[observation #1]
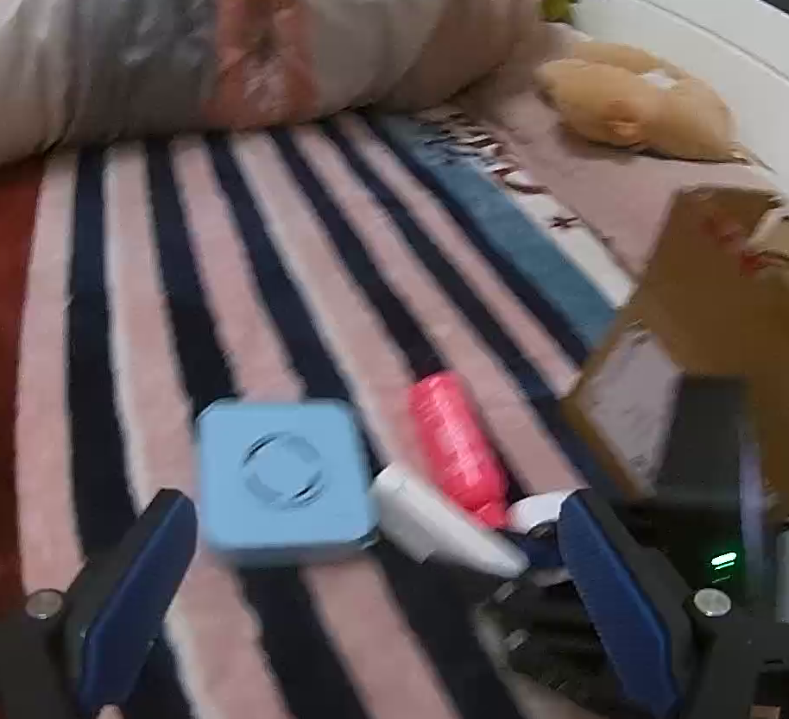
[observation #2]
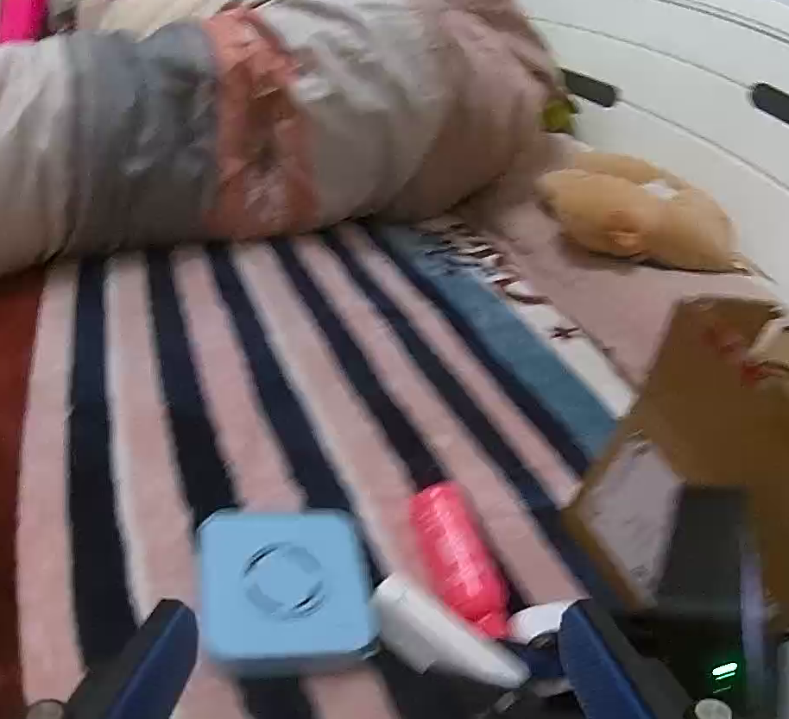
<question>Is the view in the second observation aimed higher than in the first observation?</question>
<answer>yes</answer>
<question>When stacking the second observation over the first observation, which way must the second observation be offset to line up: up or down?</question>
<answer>up</answer>
